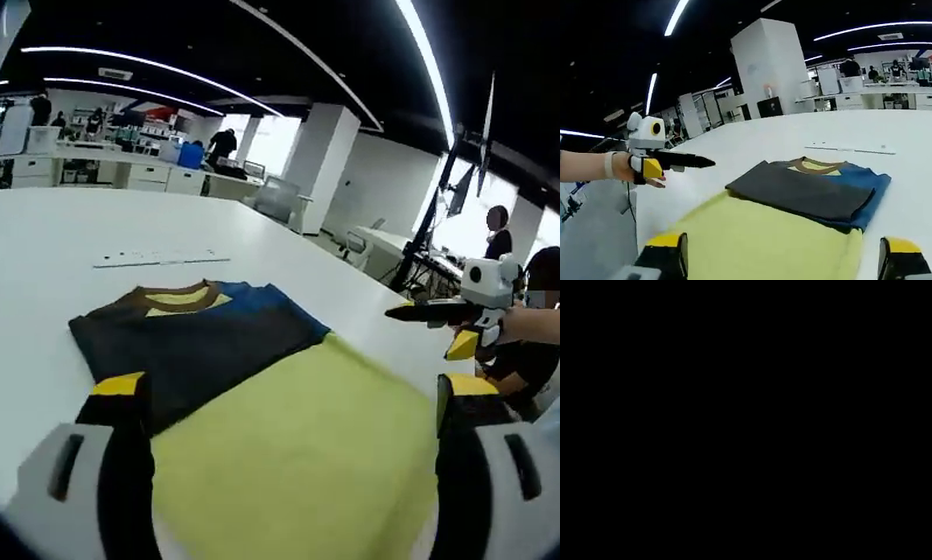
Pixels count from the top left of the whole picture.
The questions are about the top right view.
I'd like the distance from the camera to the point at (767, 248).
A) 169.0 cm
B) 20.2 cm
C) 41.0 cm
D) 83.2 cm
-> B
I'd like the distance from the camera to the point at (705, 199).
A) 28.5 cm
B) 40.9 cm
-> B
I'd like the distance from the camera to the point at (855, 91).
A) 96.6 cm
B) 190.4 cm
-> B
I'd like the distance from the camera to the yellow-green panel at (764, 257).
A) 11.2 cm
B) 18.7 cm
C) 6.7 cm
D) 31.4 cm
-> B
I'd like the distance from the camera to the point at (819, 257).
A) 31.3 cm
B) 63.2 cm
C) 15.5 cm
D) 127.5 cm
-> C
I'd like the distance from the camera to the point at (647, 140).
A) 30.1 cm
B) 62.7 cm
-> A
